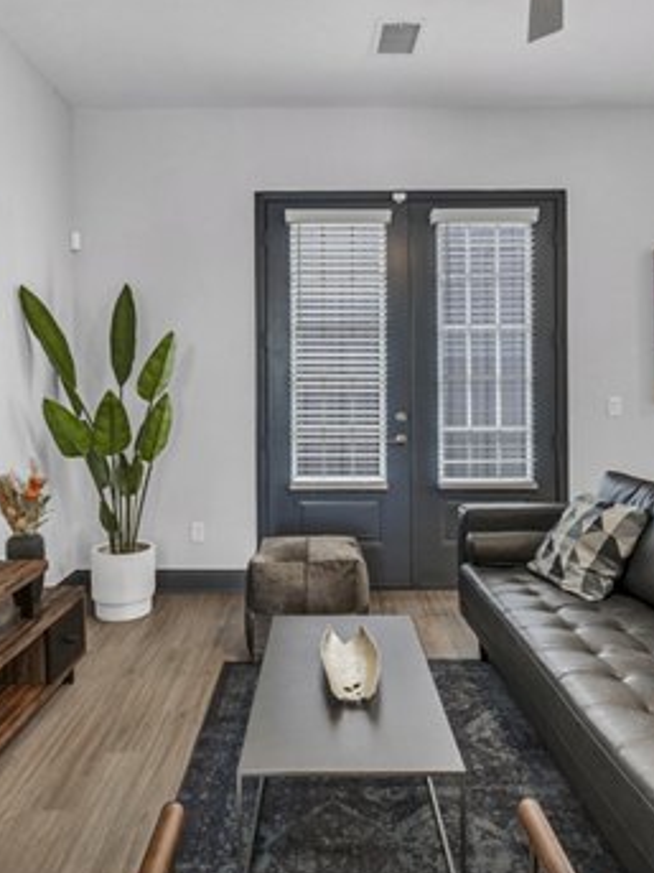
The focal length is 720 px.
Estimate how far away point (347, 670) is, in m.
1.998
